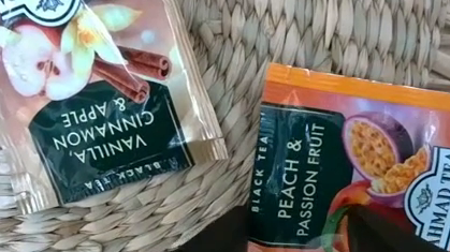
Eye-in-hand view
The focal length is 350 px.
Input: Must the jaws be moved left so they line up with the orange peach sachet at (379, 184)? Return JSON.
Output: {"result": false}
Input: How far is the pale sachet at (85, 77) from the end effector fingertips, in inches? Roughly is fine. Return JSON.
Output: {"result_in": 3}
